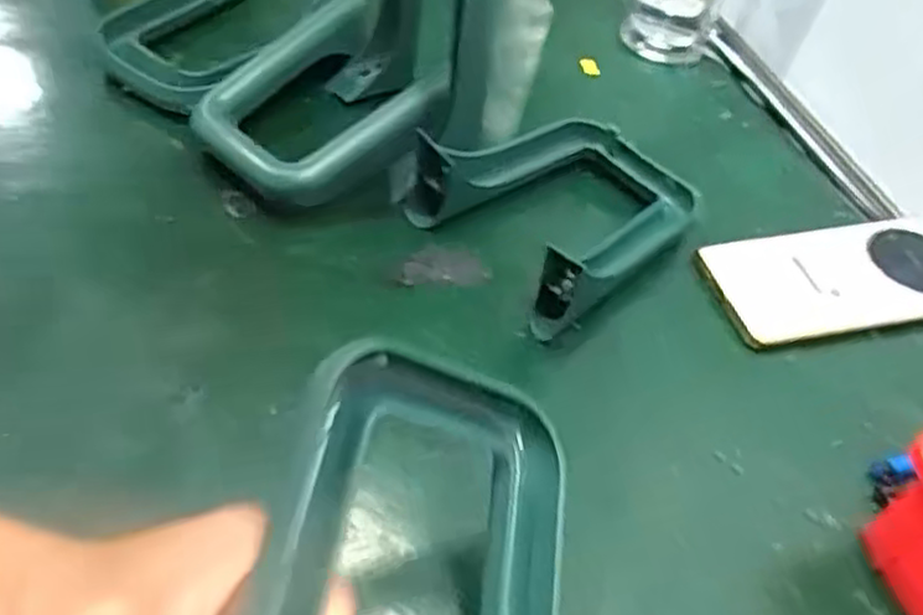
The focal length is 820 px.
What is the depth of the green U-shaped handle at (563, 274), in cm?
49.2
